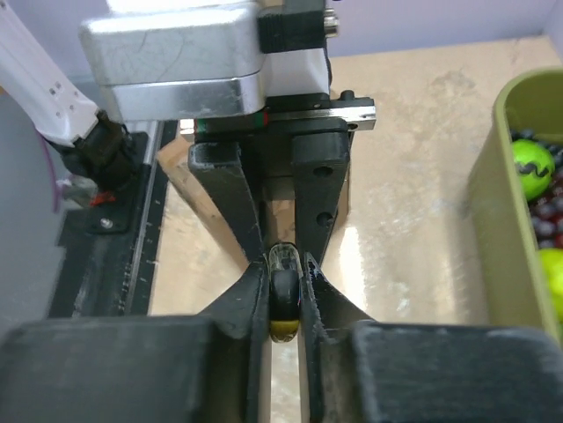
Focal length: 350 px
Q: Dragging the olive-green bin near column 530, row 100 to the right in the image: toward the centre or away from the centre? Answer in JSON.
A: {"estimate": "away from the centre"}
Q: A puck slides from the green ball horizontally toward the right border of the image. Will it go over the image's central vertical line? Answer in JSON.
A: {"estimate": "no"}
